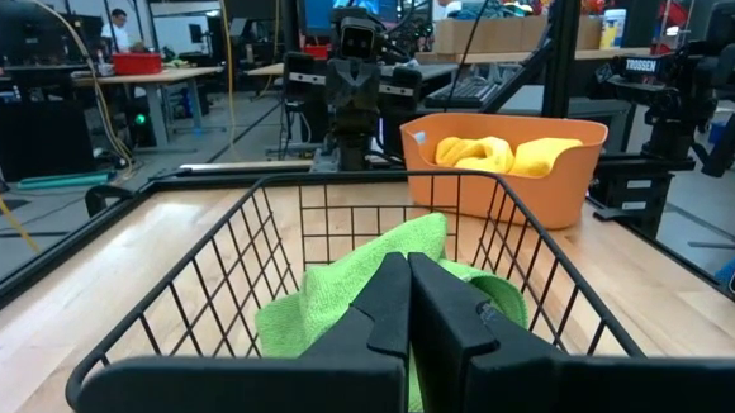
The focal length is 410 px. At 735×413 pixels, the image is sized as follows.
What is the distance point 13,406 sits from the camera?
31.0 centimetres

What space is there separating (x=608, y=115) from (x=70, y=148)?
17.137 ft

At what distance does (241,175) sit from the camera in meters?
0.816

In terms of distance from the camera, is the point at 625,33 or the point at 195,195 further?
the point at 625,33

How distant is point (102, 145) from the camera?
483.4 centimetres

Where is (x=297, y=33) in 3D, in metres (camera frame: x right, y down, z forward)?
(-0.193, -0.475, 1.127)

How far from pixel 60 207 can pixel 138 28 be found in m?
2.656

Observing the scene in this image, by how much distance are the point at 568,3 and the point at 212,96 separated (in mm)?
6065

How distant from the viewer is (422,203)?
0.652m

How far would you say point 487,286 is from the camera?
264mm

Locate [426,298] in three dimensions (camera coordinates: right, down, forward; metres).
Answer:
(0.012, 0.018, 0.082)

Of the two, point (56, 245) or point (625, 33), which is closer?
point (56, 245)

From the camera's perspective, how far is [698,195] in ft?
10.931

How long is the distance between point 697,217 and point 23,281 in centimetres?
380.2

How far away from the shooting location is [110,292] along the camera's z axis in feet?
1.496

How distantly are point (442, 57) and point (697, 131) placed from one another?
2114 millimetres

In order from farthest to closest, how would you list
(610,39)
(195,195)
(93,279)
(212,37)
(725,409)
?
(212,37), (610,39), (195,195), (93,279), (725,409)

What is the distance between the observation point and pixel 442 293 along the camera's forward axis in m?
0.080

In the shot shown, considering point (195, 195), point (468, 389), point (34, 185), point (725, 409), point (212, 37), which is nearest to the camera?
point (725, 409)

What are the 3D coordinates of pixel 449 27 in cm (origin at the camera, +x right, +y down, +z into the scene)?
(53.2, -116.5, 266.1)

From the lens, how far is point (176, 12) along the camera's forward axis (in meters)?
5.215

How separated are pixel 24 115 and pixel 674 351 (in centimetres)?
548.2

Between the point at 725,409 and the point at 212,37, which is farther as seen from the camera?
the point at 212,37
